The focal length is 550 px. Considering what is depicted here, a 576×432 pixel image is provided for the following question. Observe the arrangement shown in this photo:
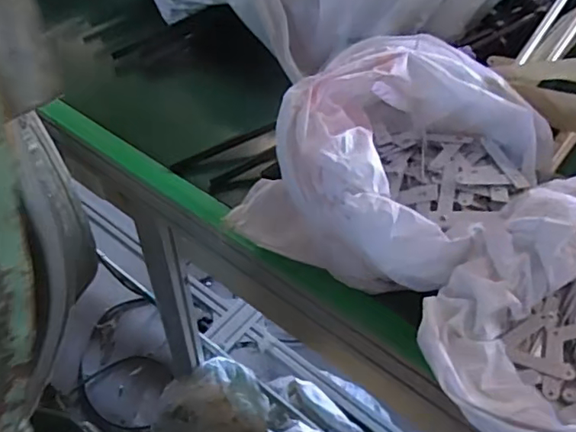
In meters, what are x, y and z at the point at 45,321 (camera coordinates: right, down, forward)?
(-0.098, 0.043, 0.215)

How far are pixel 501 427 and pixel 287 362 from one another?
0.92m

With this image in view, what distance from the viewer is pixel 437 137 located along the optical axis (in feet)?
2.63

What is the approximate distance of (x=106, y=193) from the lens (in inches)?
41.51

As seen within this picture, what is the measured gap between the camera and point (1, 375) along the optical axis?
0.19 m

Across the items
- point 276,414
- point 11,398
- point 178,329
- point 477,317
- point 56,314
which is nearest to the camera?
point 11,398

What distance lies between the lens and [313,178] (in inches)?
26.20

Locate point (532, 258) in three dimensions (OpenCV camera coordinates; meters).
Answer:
(0.238, 0.042, 0.566)

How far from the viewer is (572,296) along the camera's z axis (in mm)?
710

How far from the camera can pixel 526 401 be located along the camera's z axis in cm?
52.3

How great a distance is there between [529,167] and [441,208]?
0.13 metres

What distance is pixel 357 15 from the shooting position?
99.1 centimetres

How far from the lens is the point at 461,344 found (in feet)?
1.82

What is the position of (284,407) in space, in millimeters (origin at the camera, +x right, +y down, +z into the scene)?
(-11, 461, 1313)

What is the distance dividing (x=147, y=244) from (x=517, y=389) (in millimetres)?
690

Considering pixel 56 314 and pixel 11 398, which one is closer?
pixel 11 398

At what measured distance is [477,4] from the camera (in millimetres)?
1001

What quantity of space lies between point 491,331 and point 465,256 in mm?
114

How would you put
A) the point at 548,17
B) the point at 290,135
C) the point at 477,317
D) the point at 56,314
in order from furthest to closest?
the point at 548,17 > the point at 290,135 > the point at 477,317 > the point at 56,314

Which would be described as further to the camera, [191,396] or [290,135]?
[191,396]

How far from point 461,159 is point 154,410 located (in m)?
1.04

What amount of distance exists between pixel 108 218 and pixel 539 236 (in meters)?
1.25

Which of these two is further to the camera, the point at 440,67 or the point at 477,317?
the point at 440,67
